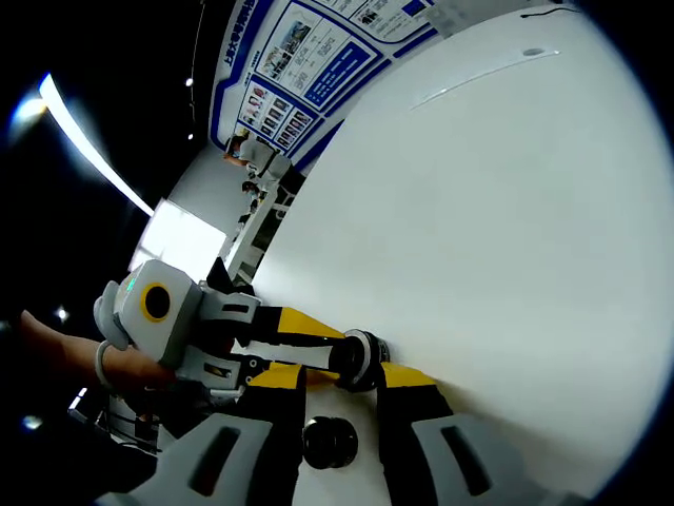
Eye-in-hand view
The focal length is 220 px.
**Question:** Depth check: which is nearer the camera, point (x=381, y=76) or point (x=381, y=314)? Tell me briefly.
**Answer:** Point (x=381, y=314) is closer.

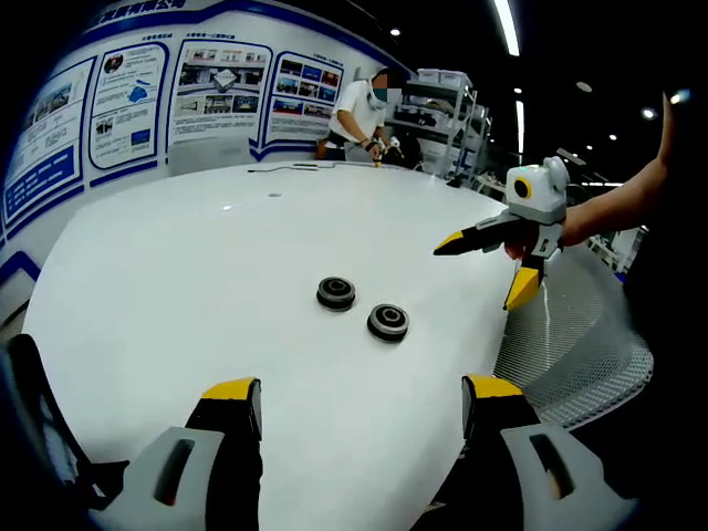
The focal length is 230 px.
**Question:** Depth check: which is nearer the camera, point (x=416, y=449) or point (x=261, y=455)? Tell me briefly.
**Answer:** Point (x=261, y=455) is closer.

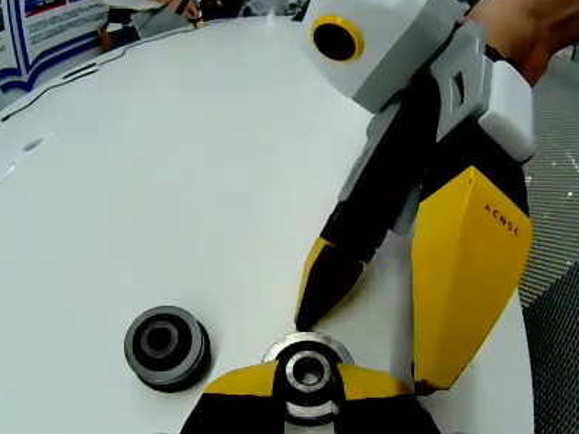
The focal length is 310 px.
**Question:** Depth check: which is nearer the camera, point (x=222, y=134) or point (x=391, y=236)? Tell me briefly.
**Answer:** Point (x=391, y=236) is closer.

